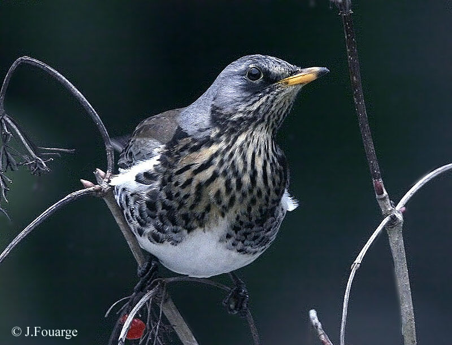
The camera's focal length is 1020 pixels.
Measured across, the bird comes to 0.091 m.
